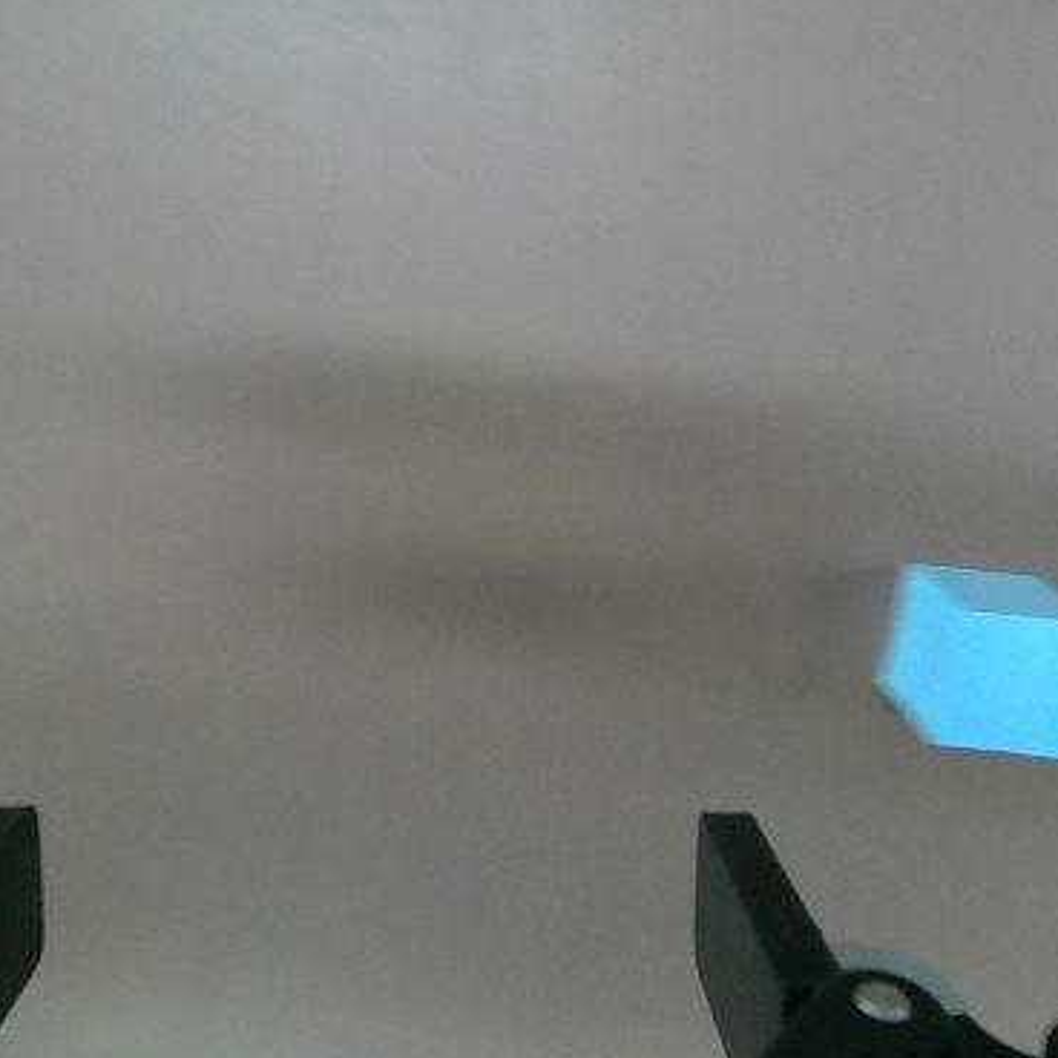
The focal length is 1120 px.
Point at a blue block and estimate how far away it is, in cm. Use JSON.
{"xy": [993, 659], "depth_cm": 45.0}
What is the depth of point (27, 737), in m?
0.514
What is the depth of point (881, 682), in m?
0.513
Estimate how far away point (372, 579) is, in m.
0.499
